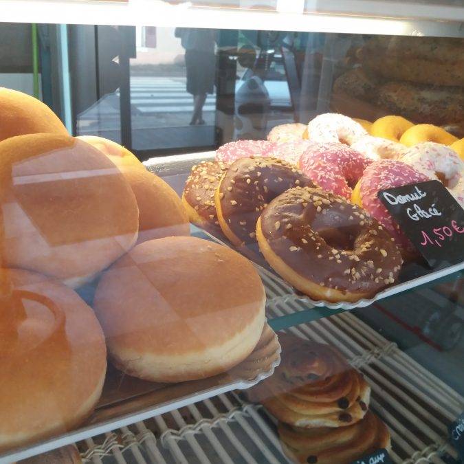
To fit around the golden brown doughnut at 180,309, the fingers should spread 0.110 metres.
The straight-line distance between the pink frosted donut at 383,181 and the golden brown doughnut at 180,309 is 0.281 metres.
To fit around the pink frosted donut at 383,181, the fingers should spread 0.083 metres.
